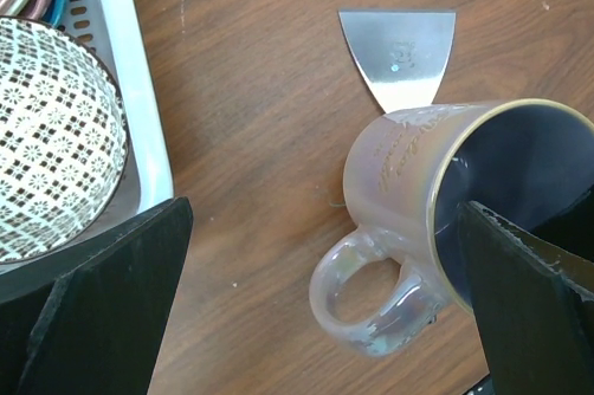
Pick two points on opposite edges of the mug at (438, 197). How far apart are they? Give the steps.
Physical span ≈ 13.2 cm
Endpoints: (319, 322), (534, 99)
Apparent span = √((534 - 319)² + (322 - 99)²) = 310 px
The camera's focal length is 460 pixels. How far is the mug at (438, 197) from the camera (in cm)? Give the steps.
Distance = focal length × physical span / apparent span = 460 × 13.2 / 310 = 19.6 cm
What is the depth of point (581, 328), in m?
0.073
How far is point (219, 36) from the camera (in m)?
0.322
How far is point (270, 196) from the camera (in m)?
0.319
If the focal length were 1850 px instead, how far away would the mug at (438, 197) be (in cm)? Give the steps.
Distance = focal length × physical span / apparent span = 1850 × 13.2 / 310 = 78.8 cm
